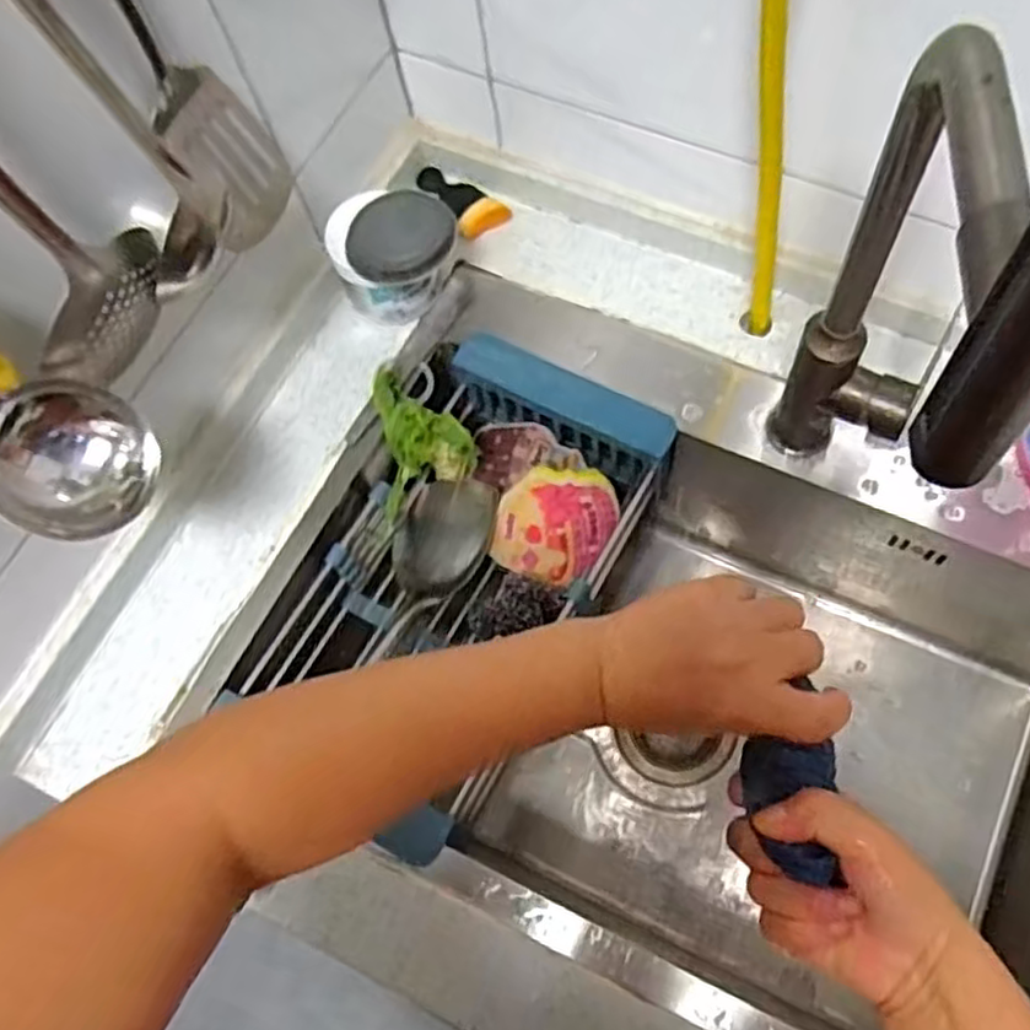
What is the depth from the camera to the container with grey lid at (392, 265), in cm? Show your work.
Opposite edges: (323, 242), (460, 242)
Real size parallel to the image plane ≈ 10.9 cm
Size in pixels = 460 - 323 = 137 px
Focal length ≈ 840 px
Distance from the camera = focal length * real size / size in pixels = 840 * 10.9 / 137 = 66.8 cm
